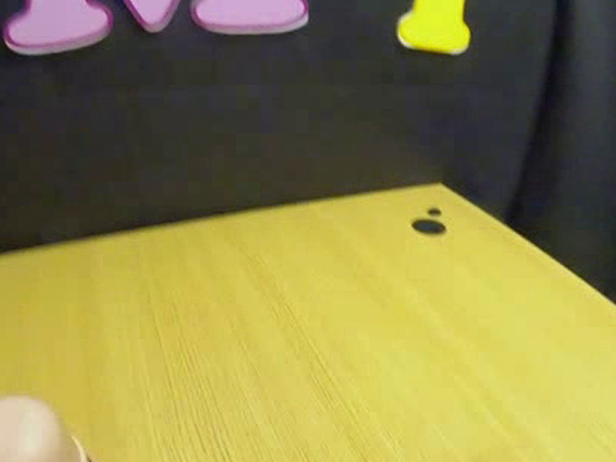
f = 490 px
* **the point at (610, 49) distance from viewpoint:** 707 millimetres.
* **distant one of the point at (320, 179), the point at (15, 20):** The point at (320, 179).
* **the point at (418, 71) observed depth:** 703 millimetres.
